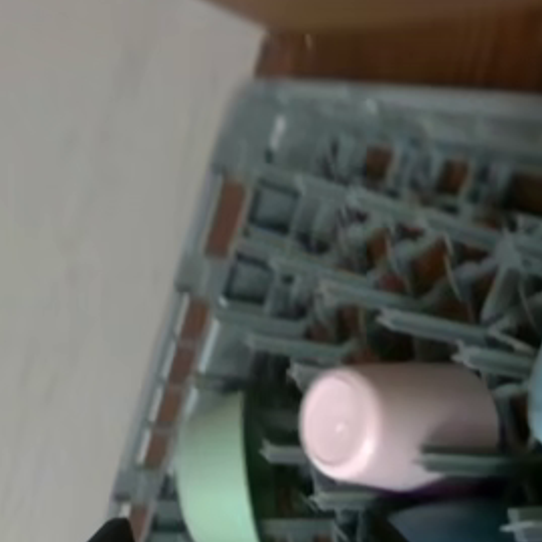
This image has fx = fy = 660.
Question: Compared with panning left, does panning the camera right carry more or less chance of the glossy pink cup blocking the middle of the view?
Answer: more

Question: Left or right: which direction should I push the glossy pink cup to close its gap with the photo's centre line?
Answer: left

